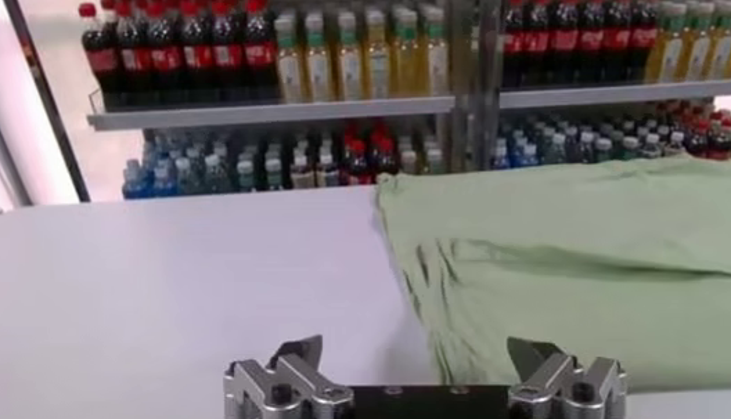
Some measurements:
Query: When you look at this picture and think about how far things are from the camera, which would you say is nearer, the spot at pixel (720, 155) or the spot at pixel (391, 185)?
Result: the spot at pixel (391, 185)
Query: Guess how far the spot at pixel (78, 120) is from the lens. Measure in centimetres. No need to be exact.
Result: 165 centimeters
Query: How far off is the spot at pixel (655, 252) from whoever took this picture? Measure in centimetres. No need to be exact.
Result: 35 centimeters
Query: Depth check: which is nearer the camera, the spot at pixel (321, 6) or the spot at pixel (677, 322)?
Result: the spot at pixel (677, 322)
Query: What's the depth of the spot at pixel (134, 105) in this frame? Measure in centimetres. No need to be exact.
Result: 115 centimeters
